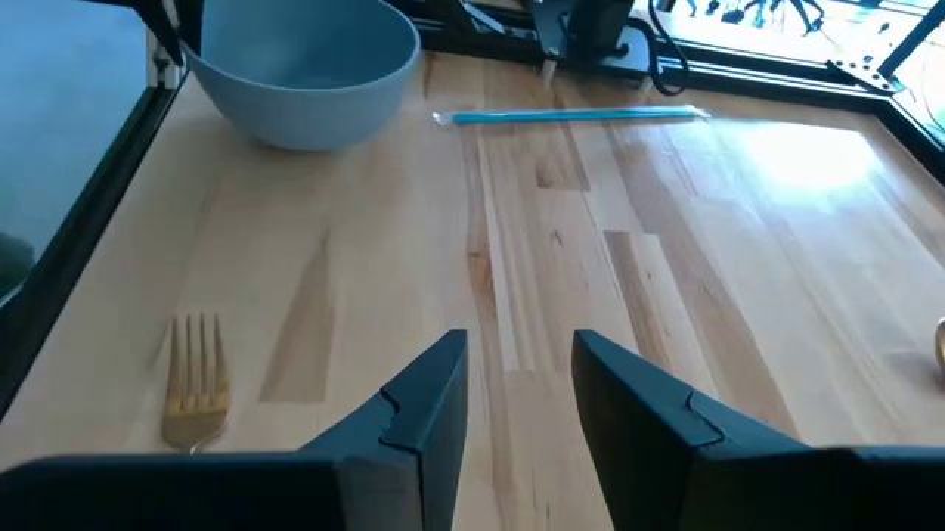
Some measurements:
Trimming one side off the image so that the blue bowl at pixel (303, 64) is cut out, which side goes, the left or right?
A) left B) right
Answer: A
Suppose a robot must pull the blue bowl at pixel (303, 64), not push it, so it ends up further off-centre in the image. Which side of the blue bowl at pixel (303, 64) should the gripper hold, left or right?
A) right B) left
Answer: B
